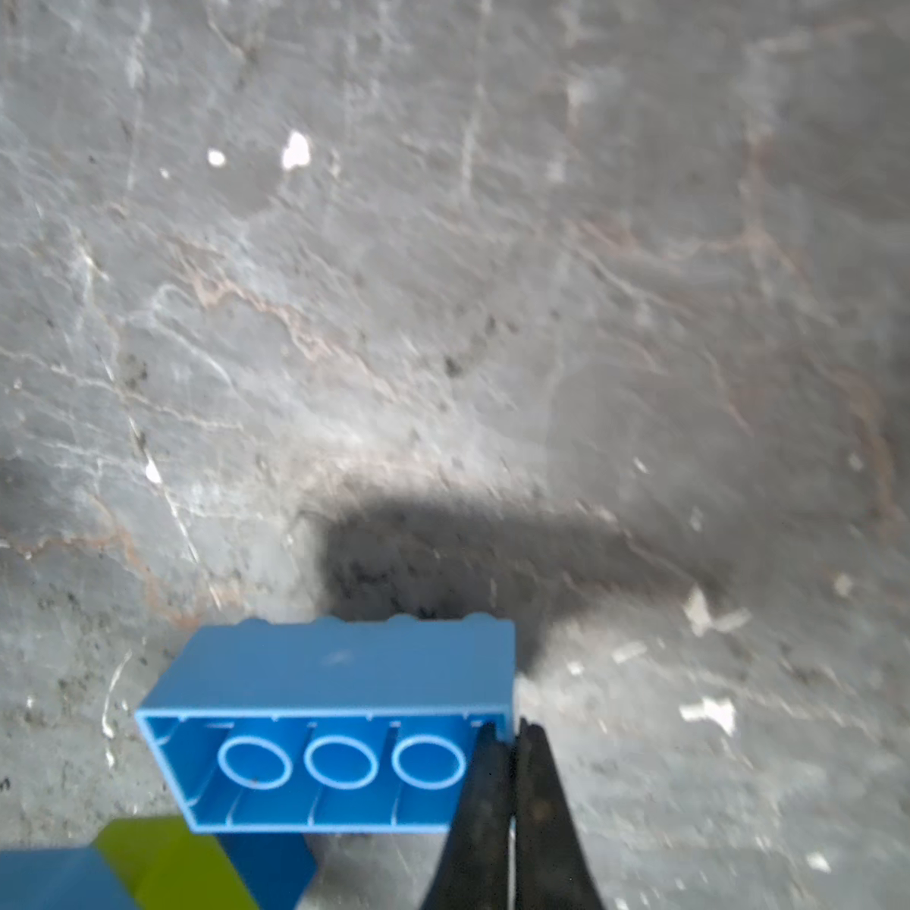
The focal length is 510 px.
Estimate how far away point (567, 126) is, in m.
0.08
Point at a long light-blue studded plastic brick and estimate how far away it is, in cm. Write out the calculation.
Position in the image: (236, 722)
Endpoints: (141, 728), (513, 721)
Span in the image = √((513 - 141)² + (728 - 721)²) = 372 px
True span ≈ 7.1 cm
Depth = focal length · true span / span in the image = 510 · 7.1 / 372 = 9.7 cm
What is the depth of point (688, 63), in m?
0.07
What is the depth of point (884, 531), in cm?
9.2
